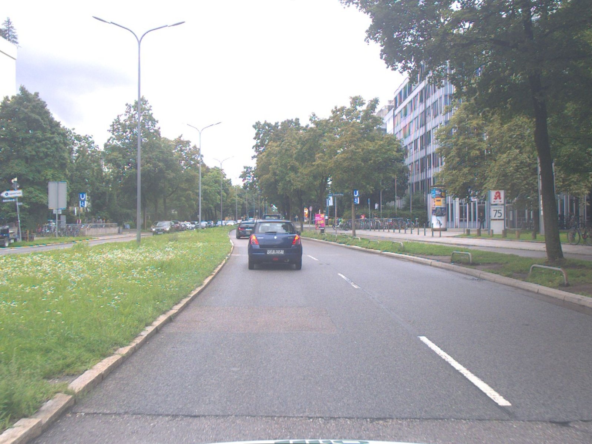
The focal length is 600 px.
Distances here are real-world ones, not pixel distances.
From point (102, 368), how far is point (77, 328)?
54.6 inches

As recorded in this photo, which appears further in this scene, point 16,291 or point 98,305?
point 16,291

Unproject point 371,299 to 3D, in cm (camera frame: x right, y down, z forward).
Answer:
(150, 147, 1185)

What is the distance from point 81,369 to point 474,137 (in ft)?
176

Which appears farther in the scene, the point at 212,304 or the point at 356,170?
the point at 356,170

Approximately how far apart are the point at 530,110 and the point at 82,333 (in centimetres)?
1563

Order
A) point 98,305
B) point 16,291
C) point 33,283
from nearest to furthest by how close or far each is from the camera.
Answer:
point 98,305 → point 16,291 → point 33,283

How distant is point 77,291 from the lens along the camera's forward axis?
1042 centimetres

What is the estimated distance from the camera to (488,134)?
4837 cm

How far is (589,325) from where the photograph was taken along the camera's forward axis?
8903 mm

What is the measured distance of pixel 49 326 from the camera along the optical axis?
699 centimetres

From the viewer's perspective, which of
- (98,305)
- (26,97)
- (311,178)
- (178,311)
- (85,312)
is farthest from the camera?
(26,97)

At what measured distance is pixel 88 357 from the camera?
5.97m

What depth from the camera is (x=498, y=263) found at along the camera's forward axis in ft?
61.4

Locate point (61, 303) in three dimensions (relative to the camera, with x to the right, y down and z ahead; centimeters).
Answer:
(-352, 117, 895)

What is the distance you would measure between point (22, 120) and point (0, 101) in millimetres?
10377

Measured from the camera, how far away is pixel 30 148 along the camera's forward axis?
6269 cm

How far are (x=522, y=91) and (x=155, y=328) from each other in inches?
533

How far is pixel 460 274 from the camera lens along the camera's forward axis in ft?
54.1

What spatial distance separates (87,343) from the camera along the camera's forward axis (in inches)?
251

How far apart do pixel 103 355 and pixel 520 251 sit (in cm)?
2054

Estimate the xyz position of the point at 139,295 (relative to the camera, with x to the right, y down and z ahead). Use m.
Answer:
(-2.49, 1.12, 9.46)

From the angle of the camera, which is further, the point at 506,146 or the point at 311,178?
the point at 311,178
